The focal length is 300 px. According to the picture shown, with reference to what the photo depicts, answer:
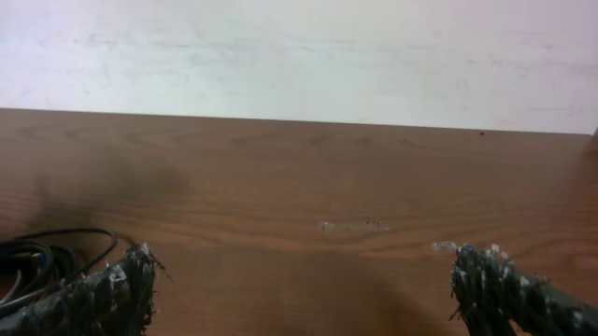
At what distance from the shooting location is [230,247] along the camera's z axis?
32.4 centimetres

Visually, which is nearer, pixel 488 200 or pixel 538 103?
pixel 488 200

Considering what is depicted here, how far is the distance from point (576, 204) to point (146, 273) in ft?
1.73

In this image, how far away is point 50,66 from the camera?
58.8 cm

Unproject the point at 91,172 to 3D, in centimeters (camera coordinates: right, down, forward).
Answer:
(-29.9, 0.8, 43.8)

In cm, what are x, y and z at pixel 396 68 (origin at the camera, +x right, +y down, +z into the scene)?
(18.4, -18.0, 55.5)

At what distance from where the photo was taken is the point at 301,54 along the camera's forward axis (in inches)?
21.69

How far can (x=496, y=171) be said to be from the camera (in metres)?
0.47

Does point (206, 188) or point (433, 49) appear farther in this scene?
point (433, 49)

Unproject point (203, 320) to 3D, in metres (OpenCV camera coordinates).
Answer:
(-0.078, 0.129, 0.253)

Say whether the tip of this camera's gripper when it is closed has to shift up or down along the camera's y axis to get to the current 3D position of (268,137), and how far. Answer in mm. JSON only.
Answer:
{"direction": "up", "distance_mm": 87}

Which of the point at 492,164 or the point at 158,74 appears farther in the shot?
the point at 158,74

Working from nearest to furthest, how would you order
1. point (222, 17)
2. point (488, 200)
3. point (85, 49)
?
point (488, 200) → point (222, 17) → point (85, 49)

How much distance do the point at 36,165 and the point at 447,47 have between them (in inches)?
27.22

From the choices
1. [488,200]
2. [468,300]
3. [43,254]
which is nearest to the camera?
[468,300]

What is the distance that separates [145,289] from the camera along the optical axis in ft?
0.30

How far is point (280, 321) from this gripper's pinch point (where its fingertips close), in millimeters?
187

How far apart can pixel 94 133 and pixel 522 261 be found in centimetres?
66.9

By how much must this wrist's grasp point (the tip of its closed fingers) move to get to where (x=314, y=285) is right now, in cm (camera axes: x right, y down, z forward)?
(1.7, 7.7, 19.2)

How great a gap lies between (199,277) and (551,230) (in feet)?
1.33

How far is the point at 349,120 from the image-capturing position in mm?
610

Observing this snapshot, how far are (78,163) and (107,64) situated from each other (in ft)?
0.76

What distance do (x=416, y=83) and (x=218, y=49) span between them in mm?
373

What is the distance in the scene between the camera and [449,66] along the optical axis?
0.55m

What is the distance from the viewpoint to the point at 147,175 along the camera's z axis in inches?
17.16

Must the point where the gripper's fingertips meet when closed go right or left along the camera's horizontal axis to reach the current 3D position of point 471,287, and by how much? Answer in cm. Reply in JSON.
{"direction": "right", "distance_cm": 5.0}

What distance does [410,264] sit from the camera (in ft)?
1.02
